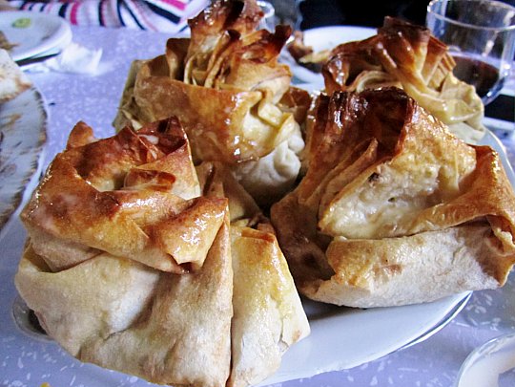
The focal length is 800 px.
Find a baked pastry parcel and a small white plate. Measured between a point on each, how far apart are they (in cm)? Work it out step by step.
Baked pastry parcel: pixel (158, 265), depth ≈ 36.3 cm
Small white plate: pixel (325, 43), depth ≈ 72.4 cm
Offset in the image plane ≈ 20.0 cm
Depth offset = 72.4 − 36.3 = 36.1 cm
Distance = √(offset in the image plane² + depth offset²) = √(20.0² + 36.1²) = 41.3 cm
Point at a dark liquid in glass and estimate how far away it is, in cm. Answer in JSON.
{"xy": [479, 75], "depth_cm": 59.0}
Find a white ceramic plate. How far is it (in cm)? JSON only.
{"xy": [369, 325], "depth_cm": 38.8}
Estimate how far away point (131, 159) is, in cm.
38.9
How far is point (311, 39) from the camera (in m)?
0.723
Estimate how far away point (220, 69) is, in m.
0.448
